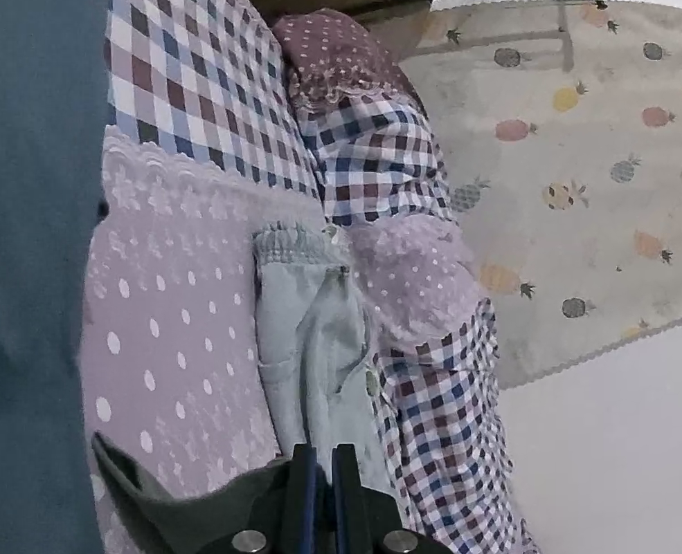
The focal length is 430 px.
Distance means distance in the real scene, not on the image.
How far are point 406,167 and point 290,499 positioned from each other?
2.343 ft

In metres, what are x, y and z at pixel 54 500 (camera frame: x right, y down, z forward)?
(-0.077, 0.057, 0.083)

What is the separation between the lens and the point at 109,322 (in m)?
0.164

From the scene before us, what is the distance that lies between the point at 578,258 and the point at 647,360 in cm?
45.0

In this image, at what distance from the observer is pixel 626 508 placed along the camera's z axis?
3.942 ft

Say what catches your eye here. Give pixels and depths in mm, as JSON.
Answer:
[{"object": "checked sheet", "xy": [190, 62], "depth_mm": 318}, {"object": "dark grey-green garment", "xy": [183, 512], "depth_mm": 117}, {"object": "fruit-print curtain", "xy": [626, 173], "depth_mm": 1136}, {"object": "lilac dotted cover", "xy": [169, 325], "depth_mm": 220}]

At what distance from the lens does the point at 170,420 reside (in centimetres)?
19.0

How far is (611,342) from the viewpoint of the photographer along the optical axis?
119.5 cm

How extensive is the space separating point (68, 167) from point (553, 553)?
72.34 inches

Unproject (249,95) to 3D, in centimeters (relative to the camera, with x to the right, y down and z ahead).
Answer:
(-10.2, -21.6, 46.2)

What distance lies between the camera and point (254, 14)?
20.31 inches

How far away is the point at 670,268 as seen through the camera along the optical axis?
1139mm

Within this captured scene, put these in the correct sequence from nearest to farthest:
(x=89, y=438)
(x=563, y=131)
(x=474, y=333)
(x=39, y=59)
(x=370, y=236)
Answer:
(x=39, y=59)
(x=89, y=438)
(x=370, y=236)
(x=474, y=333)
(x=563, y=131)

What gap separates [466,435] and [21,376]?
2.788ft

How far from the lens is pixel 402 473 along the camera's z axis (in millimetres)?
787

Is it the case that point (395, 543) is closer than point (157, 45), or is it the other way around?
point (395, 543)

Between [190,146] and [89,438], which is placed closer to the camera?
[89,438]

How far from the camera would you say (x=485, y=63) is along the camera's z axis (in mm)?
1155
